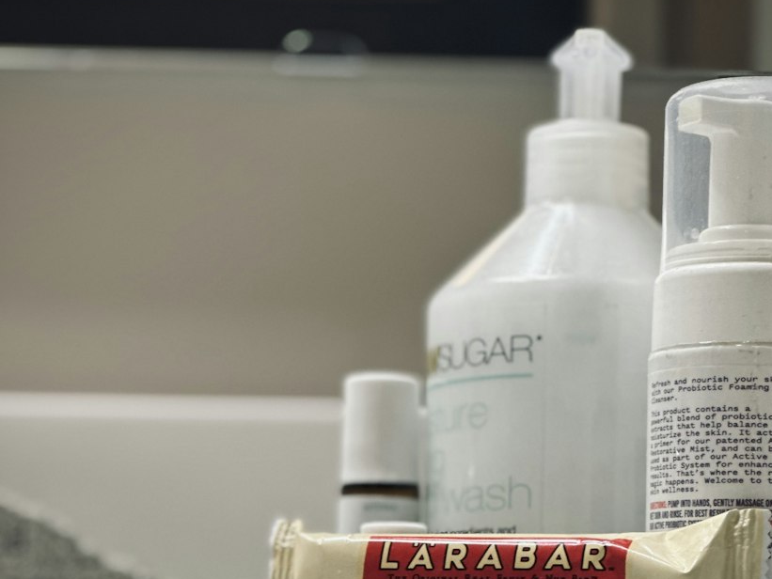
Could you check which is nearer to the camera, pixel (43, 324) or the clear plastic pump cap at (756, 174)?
The clear plastic pump cap at (756, 174) is the nearer one.
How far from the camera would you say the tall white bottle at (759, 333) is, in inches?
Roughly 24.7 in.
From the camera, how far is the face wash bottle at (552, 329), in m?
0.693 m, roughly.
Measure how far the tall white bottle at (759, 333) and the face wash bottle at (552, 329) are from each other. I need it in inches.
Straight line: 3.4 in.
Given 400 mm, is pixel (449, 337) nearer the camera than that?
no
